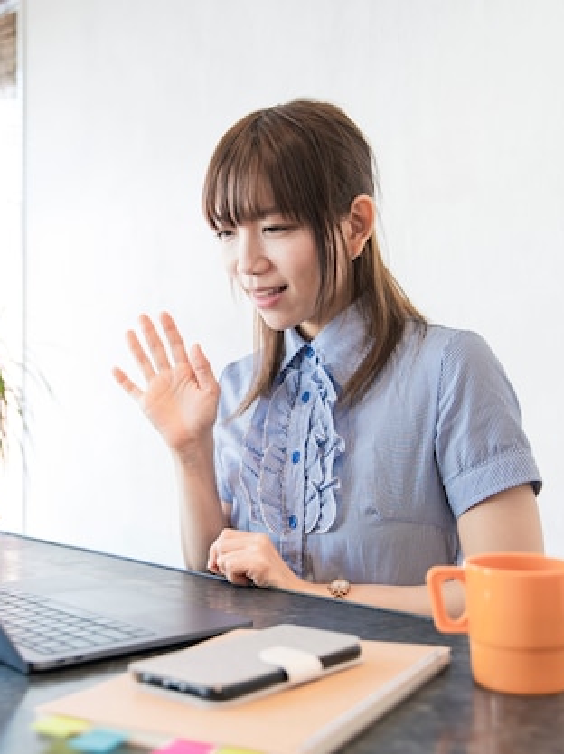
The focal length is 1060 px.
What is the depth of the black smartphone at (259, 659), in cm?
76.7
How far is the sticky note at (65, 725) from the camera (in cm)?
71.4
